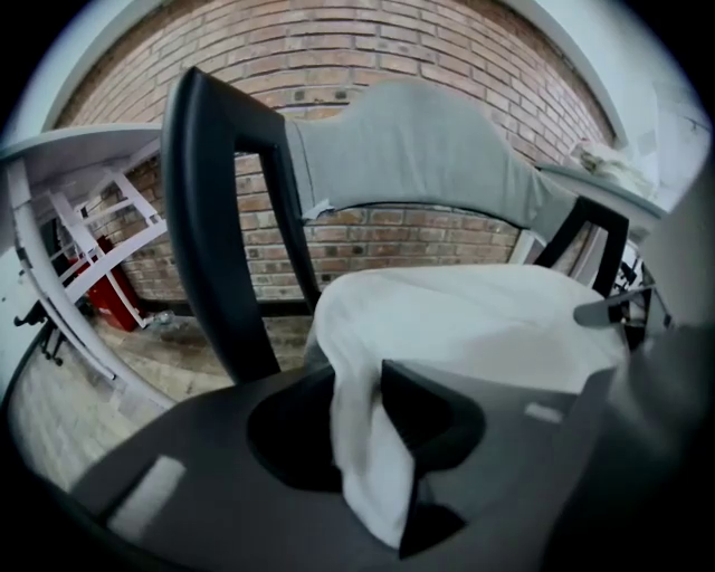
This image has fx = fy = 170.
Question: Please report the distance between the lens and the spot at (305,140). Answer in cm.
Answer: About 13.7 cm.

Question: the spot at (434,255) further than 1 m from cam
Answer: no

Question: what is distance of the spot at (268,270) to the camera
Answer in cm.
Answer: I'd say 59.0 cm.

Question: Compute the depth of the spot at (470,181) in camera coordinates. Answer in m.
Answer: The depth is 0.284 m.

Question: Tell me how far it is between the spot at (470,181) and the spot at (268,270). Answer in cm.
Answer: About 67.3 cm apart.

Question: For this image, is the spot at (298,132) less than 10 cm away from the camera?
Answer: no

